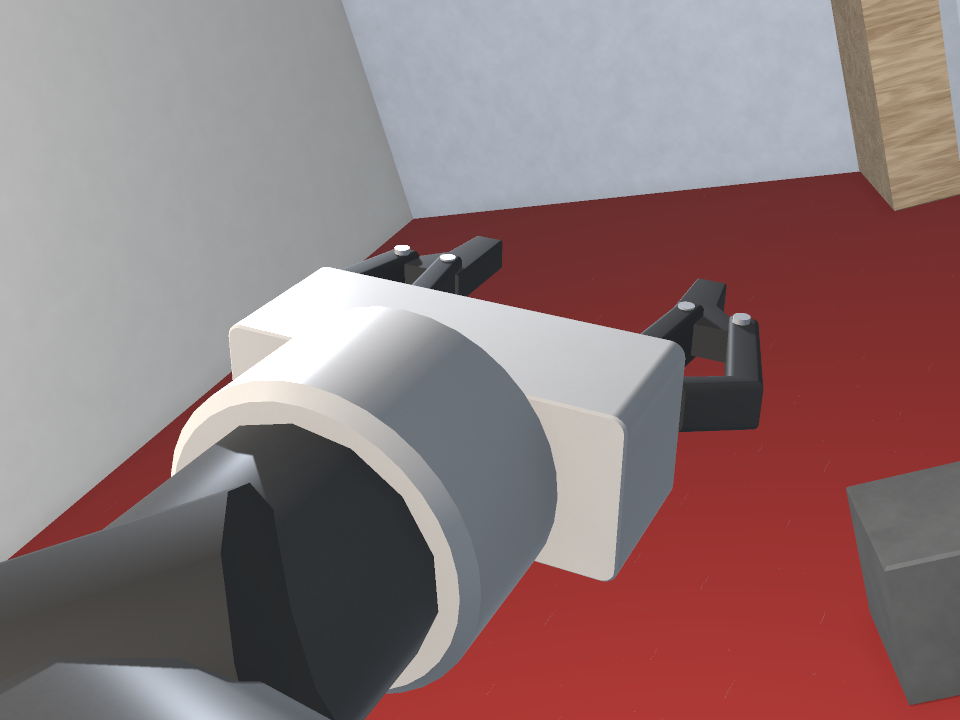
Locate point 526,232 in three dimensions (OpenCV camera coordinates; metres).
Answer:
(0.130, -0.357, 3.504)

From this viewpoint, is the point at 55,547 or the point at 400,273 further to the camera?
the point at 400,273

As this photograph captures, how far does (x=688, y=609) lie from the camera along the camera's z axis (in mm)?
1834

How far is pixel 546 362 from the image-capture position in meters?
0.274

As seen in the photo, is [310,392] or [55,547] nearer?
[55,547]

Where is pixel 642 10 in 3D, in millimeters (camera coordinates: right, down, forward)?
(421, -905, 3241)

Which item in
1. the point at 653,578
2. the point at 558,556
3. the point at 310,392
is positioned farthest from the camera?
the point at 653,578

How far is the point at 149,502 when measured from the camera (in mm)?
216

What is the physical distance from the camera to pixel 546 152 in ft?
11.753

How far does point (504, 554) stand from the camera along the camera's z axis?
24.3cm

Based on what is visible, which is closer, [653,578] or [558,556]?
[558,556]

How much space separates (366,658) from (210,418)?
5.9 cm

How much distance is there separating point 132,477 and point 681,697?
1.547 m

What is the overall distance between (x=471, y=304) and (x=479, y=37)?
10.876 ft

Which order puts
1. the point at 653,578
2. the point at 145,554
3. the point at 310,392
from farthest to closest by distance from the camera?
the point at 653,578 → the point at 310,392 → the point at 145,554

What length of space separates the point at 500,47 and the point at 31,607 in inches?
135.19

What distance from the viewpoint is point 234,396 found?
240 mm

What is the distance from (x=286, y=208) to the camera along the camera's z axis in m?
3.403

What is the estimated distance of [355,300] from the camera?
0.991 feet

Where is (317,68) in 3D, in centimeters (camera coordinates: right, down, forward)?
(-45.9, -82.3, 353.4)

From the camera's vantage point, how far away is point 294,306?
0.980 feet

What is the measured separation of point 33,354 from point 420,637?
8.610 ft
